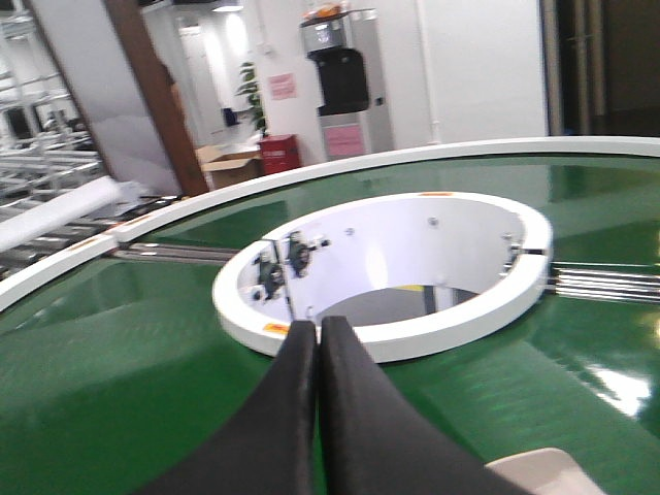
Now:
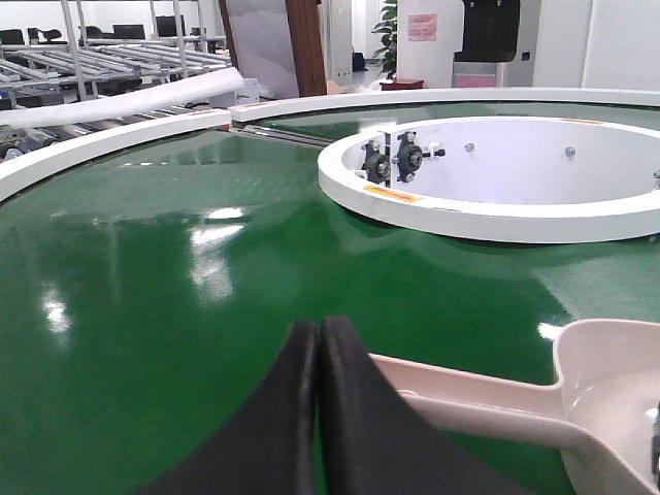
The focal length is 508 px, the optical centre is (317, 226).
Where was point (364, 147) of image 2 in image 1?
[255, 263]
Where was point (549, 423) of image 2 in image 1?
out of view
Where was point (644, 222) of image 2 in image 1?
[500, 315]
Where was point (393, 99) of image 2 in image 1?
[271, 183]
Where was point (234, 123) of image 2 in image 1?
[119, 244]
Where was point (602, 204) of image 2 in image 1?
[465, 306]
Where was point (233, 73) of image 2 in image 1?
[107, 184]
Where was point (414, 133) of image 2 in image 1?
[298, 232]
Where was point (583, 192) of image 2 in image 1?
[452, 255]
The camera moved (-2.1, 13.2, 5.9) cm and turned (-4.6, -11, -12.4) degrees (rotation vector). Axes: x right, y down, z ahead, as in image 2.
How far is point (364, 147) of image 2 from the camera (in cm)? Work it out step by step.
Same point in image 1: (255, 263)
Lens distortion: small
Without the rotation = (255, 263) rotated by (4.6, 11, 12.4) degrees = (350, 219)
Parallax in y = 219 - 147 = 72 px
Pixels from centre = 219 - 226 = -7 px
Depth = (focal length * move down - pixels from centre * move ahead) / parallax = (508 * 13.2 - (-7) * 5.9) / 72 = (6705.6 - (-41.3)) / 72 = 6746.9 / 72 = 93.7 cm
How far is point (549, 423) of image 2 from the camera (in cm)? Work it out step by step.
Same point in image 1: out of view, so can't triangulate
Depth ~ 23.2 cm
